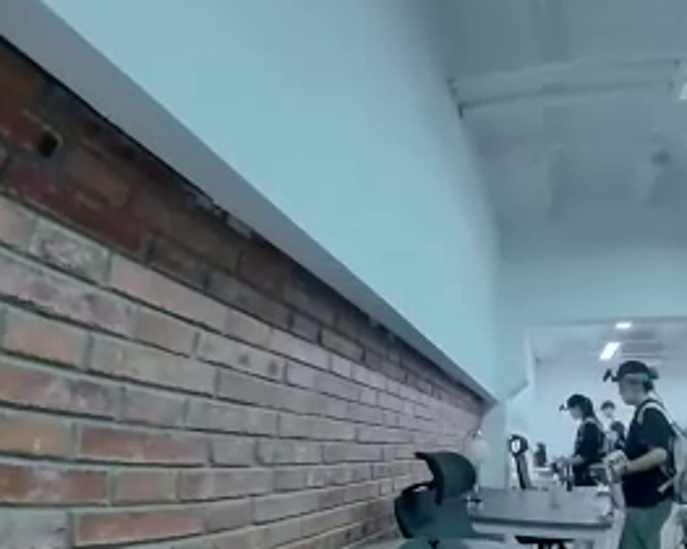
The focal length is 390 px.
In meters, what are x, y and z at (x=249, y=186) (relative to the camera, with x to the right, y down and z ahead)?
(-0.152, -0.141, 0.656)

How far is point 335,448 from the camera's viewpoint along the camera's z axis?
1019mm

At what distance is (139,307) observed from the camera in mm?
605

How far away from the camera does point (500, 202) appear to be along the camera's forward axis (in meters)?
3.261

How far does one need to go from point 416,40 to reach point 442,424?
71.21 inches

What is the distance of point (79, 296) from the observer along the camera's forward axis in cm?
52.4

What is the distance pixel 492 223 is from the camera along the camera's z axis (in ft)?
10.050

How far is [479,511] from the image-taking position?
1.562 meters

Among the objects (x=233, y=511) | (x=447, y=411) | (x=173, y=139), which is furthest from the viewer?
(x=447, y=411)

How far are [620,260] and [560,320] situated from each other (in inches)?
29.85

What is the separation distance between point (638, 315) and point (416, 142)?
251.5 cm

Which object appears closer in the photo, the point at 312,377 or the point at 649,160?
the point at 312,377

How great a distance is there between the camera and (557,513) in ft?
4.978

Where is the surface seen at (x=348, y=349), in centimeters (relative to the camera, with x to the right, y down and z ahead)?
(1.1, 21.5, 114.5)

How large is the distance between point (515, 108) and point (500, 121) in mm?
515

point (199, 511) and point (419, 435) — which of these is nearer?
point (199, 511)

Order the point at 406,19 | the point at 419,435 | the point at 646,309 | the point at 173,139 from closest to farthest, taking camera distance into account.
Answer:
1. the point at 173,139
2. the point at 406,19
3. the point at 419,435
4. the point at 646,309

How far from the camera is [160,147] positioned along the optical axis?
58.7 cm

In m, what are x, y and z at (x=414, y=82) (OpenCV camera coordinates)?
(0.241, -0.740, 1.459)

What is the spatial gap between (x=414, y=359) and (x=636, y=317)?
227.6 centimetres

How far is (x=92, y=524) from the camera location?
0.459m

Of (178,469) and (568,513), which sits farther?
(568,513)

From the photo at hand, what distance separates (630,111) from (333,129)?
7.672ft
